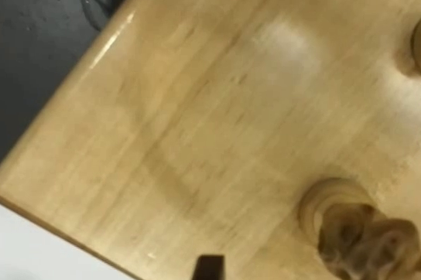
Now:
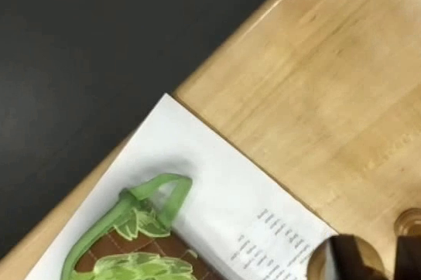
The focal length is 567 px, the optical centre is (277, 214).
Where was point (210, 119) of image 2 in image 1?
[52, 219]
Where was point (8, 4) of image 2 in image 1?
out of view
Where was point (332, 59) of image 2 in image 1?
[233, 93]
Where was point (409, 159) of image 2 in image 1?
hidden
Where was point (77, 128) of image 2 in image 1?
out of view
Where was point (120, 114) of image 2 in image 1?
hidden
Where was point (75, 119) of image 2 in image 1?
out of view
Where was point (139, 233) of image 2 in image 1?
out of view
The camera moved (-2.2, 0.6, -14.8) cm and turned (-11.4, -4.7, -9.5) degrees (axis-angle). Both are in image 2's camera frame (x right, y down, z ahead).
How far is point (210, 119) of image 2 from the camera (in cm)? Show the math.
Same point in image 1: (52, 219)
Lens distortion: small
Corrected for the turn = (52, 219) rotated by (11.4, 4.7, 9.5) degrees = (111, 73)
Disparity in x = 111 - 210 = -99 px
Pixels from centre = 111 - 277 = -166 px
Depth = (focal length * move right - pixels from centre * move ahead) / disparity = (567 * (-2.2) - (-166) * (-14.8)) / (-99) = (-1247.4 - 2456.8) / (-99) = -3704.2 / (-99) = 37.4 cm
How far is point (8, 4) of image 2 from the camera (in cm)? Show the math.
Same point in image 1: out of view, so can't triangulate
Depth ~ 133.9 cm
